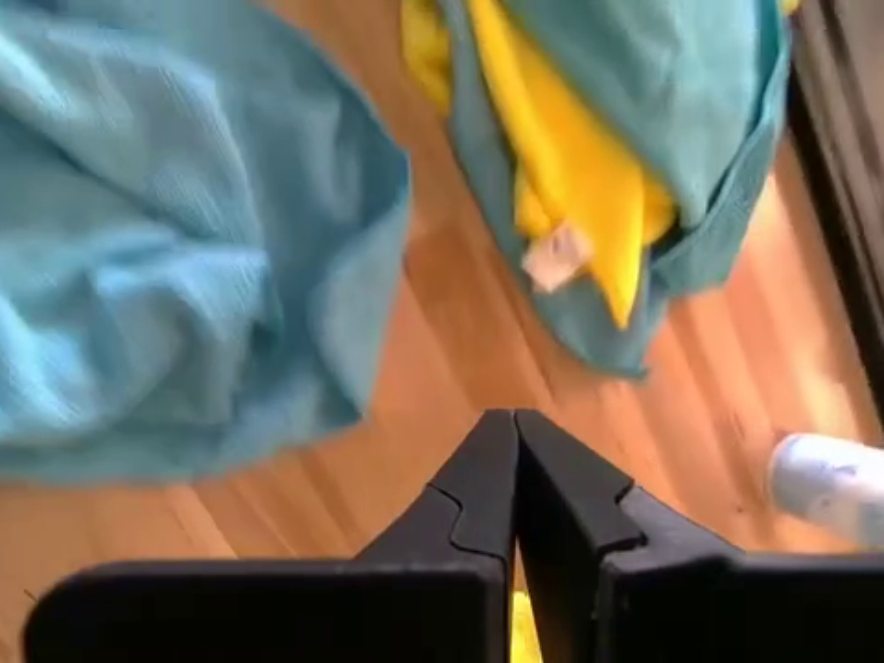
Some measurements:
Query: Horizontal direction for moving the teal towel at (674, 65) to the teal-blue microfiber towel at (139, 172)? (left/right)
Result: left
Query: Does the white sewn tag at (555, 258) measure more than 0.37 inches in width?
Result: yes
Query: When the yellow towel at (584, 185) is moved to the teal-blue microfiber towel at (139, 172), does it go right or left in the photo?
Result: left
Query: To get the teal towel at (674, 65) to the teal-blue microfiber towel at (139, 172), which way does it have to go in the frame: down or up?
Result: down
